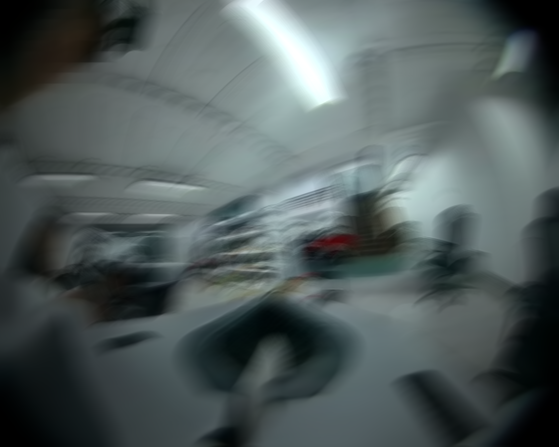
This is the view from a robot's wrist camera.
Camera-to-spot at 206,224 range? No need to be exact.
Somewhere near 6.4 m.
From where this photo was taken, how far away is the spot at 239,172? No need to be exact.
It's roughly 3.1 m from the lens.
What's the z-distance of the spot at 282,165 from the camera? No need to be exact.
2.8 m from the camera.
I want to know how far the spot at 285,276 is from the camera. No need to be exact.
Roughly 2.9 m.
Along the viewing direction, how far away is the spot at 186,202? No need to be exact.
Maybe 4.1 m.
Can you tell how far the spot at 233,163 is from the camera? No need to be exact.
I'd estimate 2.7 m.
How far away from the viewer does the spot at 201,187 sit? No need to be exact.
The camera is 3.2 m from the spot at 201,187.
